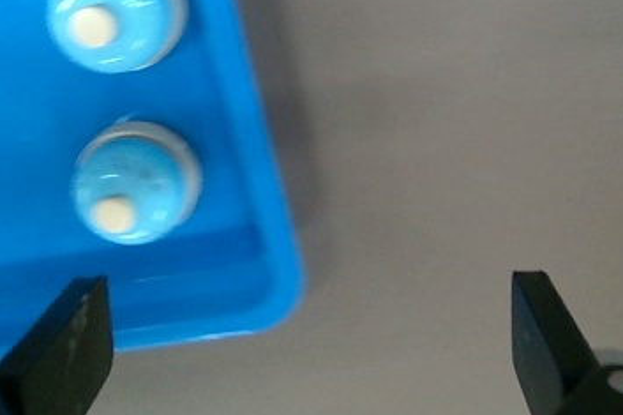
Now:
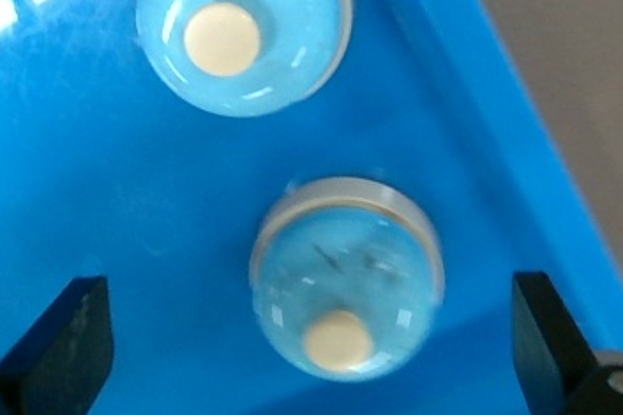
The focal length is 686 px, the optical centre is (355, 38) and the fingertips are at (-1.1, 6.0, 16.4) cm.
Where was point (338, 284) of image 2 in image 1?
[126, 182]
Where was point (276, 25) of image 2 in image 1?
[124, 27]
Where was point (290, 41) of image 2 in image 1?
[130, 37]
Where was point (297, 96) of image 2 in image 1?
[131, 68]
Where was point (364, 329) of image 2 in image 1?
[133, 213]
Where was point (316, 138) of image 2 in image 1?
[141, 95]
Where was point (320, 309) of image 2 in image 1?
[110, 195]
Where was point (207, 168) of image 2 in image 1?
[68, 94]
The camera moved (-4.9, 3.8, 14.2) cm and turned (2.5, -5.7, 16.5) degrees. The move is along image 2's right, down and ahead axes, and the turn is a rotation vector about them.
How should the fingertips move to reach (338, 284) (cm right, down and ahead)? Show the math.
In image 1: (126, 182)
Lens distortion: small
Without the rotation = (126, 182) rotated by (-2.5, 5.7, -16.5) degrees = (250, 258)
Shift in x = 250 - 338 = -88 px
Pixels from centre = 250 - 355 = -105 px
Depth = (focal length * move right - pixels from centre * move ahead) / shift = (686 * (-4.9) - (-105) * 14.2) / (-88) = (-3361.4 - (-1491)) / (-88) = -1870.4 / (-88) = 21.3 cm
Right of the camera = (x - centre x) * depth / focal length = (338 - 355) * 21.3 / 686 = -0.5 cm
Down from the camera = (y - centre y) * depth / focal length = (284 - 38) * 21.3 / 686 = 7.6 cm
From the fingertips = (right, down, depth) - fingertips = (-0.5, 7.6, 21.3) - (-1.1, 6.0, 16.4) = (0.6, 1.6, 4.9) cm
Is that point where the fingertips would close? no
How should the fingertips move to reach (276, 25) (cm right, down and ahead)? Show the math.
In image 1: (124, 27)
Lens distortion: small
Without the rotation = (124, 27) rotated by (-2.5, 5.7, -16.5) degrees = (207, 111)
Shift in y = 111 - 25 = 86 px
Pixels from centre = 111 - 38 = 73 px
Depth = (focal length * move down - pixels from centre * move ahead) / shift = (686 * 3.8 - 73 * 14.2) / 86 = (2606.8 - 1036.6) / 86 = 1570.2 / 86 = 18.3 cm
Right of the camera = (x - centre x) * depth / focal length = (276 - 355) * 18.3 / 686 = -2.1 cm
Down from the camera = (y - centre y) * depth / focal length = (25 - 38) * 18.3 / 686 = -0.3 cm
From the fingertips = (right, down, depth) - fingertips = (-2.1, -0.3, 18.3) - (-1.1, 6.0, 16.4) = (-1.0, -6.3, 1.9) cm
Is that point where the fingertips would close? no
